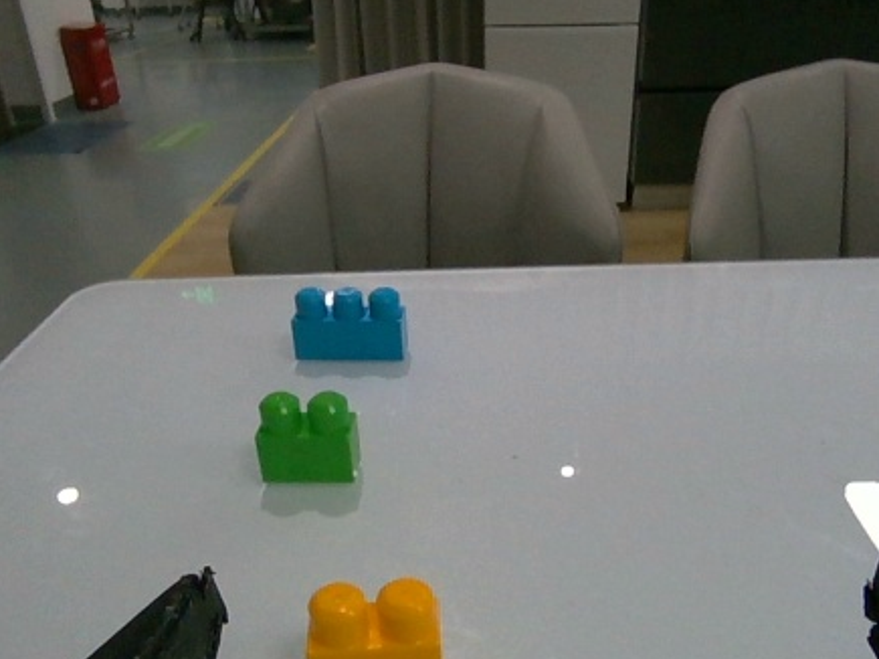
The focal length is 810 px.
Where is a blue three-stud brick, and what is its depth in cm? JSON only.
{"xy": [342, 330], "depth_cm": 69.6}
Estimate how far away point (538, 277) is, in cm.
88.7
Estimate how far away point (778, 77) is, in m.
0.96
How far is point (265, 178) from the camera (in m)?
1.00
